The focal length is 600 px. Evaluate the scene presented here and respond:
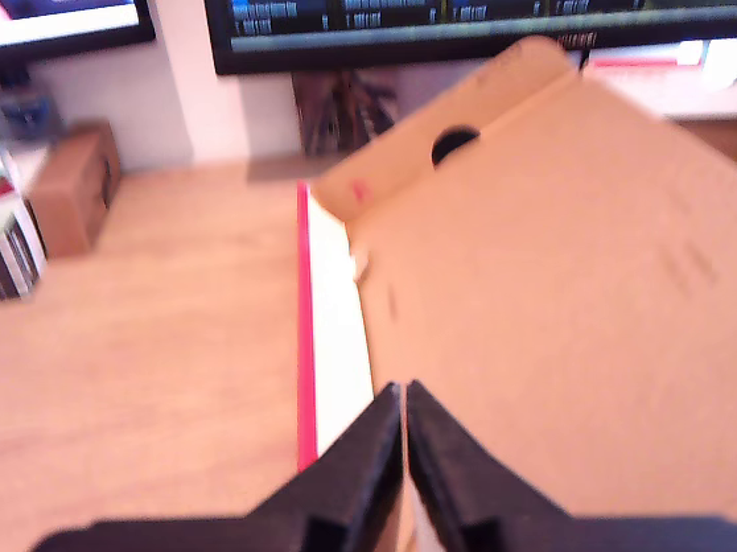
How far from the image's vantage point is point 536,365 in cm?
24.6

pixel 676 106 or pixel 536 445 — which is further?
pixel 676 106

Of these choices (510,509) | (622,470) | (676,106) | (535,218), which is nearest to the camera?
(510,509)

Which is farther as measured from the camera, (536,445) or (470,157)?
(470,157)

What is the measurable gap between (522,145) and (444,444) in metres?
0.31

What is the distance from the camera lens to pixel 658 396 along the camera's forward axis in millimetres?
204

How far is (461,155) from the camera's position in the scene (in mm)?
419

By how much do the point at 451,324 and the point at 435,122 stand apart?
0.618ft

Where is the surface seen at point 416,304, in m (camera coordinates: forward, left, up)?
(0.327, -0.027, -0.016)

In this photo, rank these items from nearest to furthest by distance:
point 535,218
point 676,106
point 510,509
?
point 510,509
point 535,218
point 676,106

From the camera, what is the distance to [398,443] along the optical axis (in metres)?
0.11

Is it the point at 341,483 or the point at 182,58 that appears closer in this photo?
the point at 341,483

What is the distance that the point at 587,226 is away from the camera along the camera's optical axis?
0.28m

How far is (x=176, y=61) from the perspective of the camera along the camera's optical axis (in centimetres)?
53.9

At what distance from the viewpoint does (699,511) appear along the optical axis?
17.3cm

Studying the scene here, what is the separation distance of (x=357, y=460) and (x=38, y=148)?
0.51 metres

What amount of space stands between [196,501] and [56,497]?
0.210 feet

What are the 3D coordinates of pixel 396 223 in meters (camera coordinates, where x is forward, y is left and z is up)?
(0.405, -0.019, 0.036)

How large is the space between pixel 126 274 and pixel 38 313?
60mm

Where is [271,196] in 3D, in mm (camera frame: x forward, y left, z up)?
(527, 85, 70)

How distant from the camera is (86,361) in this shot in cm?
35.4

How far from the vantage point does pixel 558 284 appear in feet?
0.89

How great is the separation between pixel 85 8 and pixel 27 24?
4.2 centimetres
